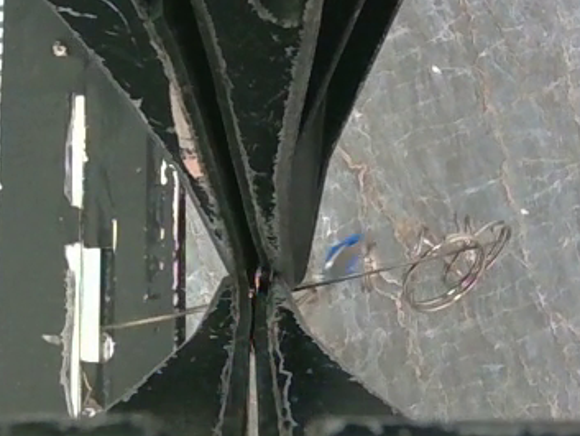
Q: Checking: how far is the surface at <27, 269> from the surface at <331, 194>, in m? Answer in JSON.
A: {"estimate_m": 0.194}
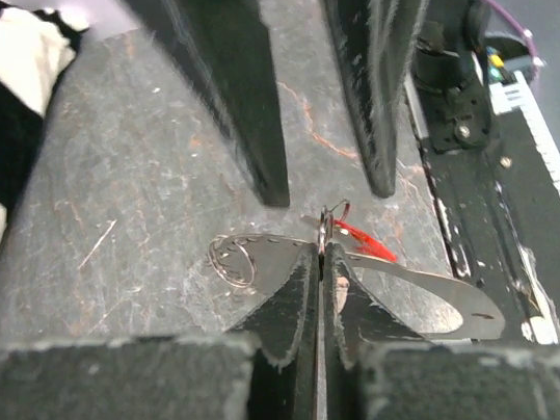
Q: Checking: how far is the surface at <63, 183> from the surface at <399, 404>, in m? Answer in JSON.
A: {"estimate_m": 0.661}
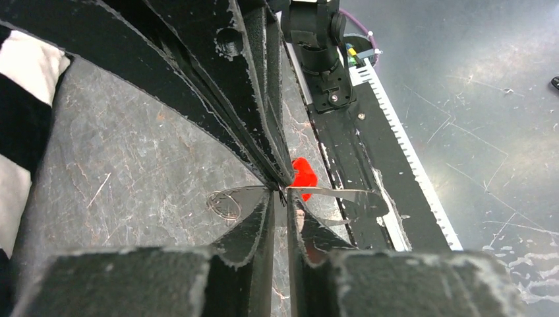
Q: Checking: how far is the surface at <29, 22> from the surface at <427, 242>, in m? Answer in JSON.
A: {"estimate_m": 0.415}
